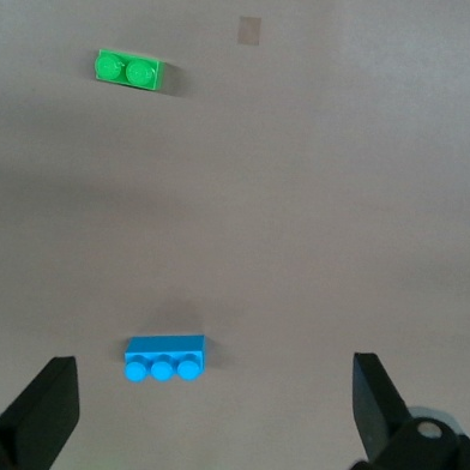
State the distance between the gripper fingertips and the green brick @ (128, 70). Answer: About 382 mm
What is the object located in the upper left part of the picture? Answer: A green toy brick
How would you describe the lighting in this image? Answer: The lighting is soft and diffuse, casting only faint shadows beside the objects.
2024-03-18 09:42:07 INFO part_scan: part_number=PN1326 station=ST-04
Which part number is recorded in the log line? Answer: PN1326
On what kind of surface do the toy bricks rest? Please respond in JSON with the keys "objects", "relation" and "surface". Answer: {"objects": "toy bricks", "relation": "on", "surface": "plain grey surface"}
